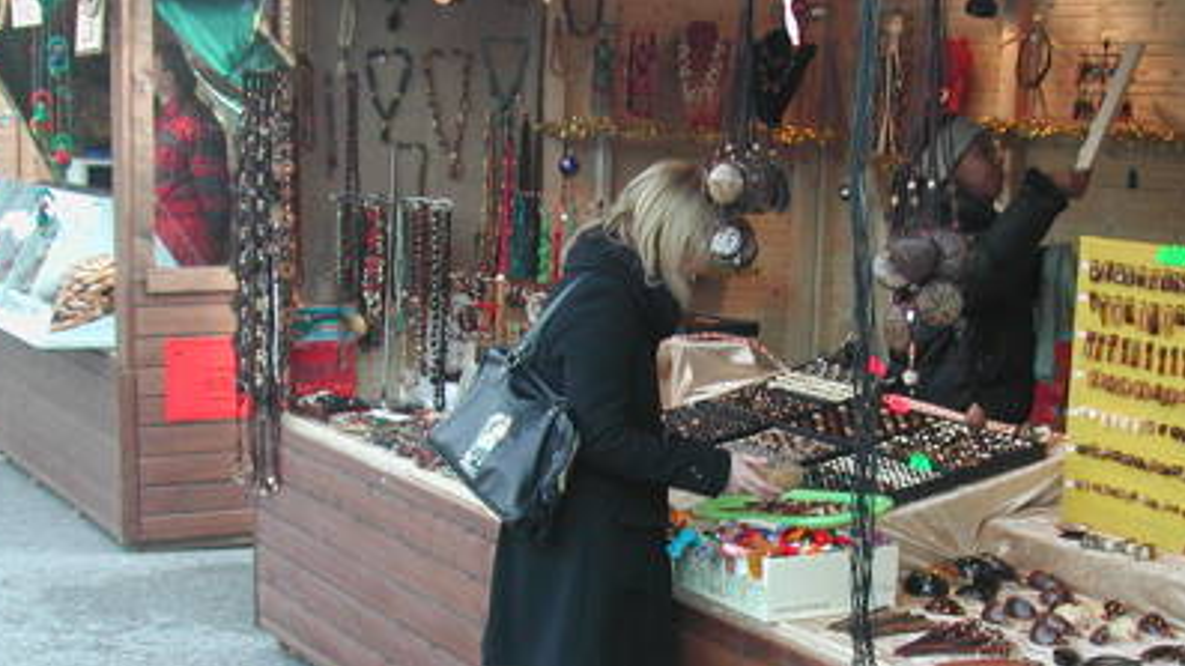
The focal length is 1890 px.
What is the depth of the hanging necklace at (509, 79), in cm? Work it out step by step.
Edge pixels: (499, 37), (511, 111)
Real size ≈ 30.8 cm
Apparent size = √((511 - 499)² + (111 - 37)²) = 75 px
Distance = focal length × real size / apparent size = 1890 × 30.8 / 75 = 776.2 cm
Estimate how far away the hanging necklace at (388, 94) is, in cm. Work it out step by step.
Edge pixels: (388, 47), (388, 143)
Real size ≈ 38.2 cm
Apparent size = 143 - 47 = 96 px
Distance = focal length × real size / apparent size = 1890 × 38.2 / 96 = 752.1 cm
